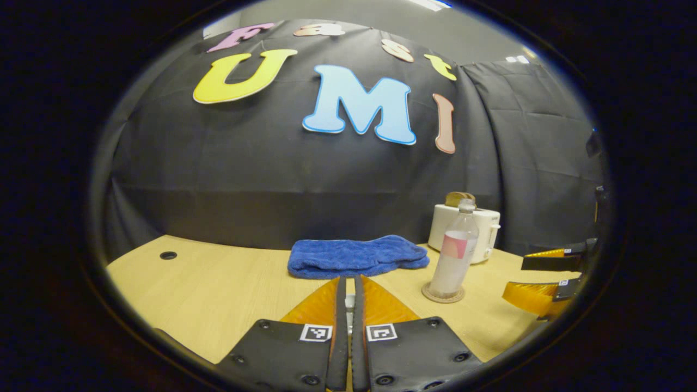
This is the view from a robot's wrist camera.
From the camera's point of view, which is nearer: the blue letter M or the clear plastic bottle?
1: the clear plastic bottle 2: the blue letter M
1
